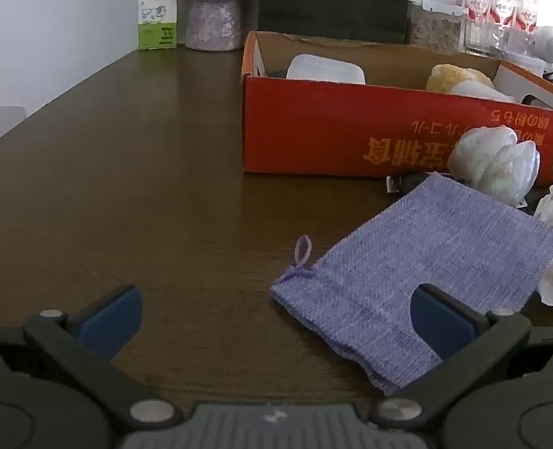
<question>Depth comparison between the surface at (490, 206) and the surface at (525, 6): which is farther?</question>
<answer>It would be the surface at (525, 6).</answer>
<question>What is the depth value of the surface at (91, 226) in centimeters?</question>
<answer>Roughly 24.0 cm.</answer>
<question>Could you work out the distance between the surface at (223, 105) and the surface at (525, 6) in centimeters?</question>
<answer>Around 68.3 cm.</answer>
<question>What's the range from the camera to the surface at (475, 29) in centimeters?</question>
<answer>That's 67.0 cm.</answer>
<question>depth of the surface at (440, 121)
Use centimeters.</question>
<answer>27.6 cm from the camera.</answer>
<question>What depth does the camera see the surface at (223, 105) at in centimeters?</question>
<answer>It's 43.4 cm away.</answer>
<question>What distance separates the surface at (401, 278) from the camera in centimeters?</question>
<answer>The depth is 19.6 cm.</answer>
